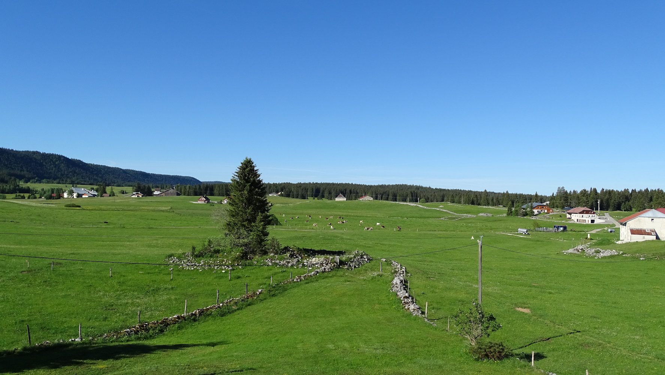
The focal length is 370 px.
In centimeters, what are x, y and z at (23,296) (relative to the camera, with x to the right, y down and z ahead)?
(-2741, 965, 3309)

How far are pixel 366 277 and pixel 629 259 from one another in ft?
151

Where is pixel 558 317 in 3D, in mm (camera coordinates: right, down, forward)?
(18061, 10361, 29781)

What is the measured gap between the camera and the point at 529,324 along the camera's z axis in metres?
27.8

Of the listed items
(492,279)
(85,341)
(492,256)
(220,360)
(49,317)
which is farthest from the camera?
(492,256)

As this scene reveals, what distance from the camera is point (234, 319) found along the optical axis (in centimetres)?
2908

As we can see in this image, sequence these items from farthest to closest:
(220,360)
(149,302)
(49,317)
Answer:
(149,302) → (49,317) → (220,360)

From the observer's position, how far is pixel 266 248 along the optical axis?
50.6m

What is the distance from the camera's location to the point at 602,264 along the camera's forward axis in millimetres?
56344

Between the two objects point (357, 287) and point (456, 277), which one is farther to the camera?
point (456, 277)

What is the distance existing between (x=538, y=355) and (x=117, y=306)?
3223 centimetres

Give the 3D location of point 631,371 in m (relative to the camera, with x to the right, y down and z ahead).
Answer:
(15.93, 9.80, 19.86)

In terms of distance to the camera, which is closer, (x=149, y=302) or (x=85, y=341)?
(x=85, y=341)

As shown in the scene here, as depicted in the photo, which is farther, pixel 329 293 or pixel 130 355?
pixel 329 293

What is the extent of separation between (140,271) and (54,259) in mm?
13683

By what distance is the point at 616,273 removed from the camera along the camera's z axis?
49312 mm

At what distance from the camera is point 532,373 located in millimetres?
18391

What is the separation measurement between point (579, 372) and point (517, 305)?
13777 mm

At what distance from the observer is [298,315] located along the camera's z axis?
29.4 meters

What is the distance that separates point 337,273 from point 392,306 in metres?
12.3

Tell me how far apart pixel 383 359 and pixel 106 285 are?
3103 cm

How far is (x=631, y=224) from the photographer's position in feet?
243

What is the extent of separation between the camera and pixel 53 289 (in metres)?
35.8
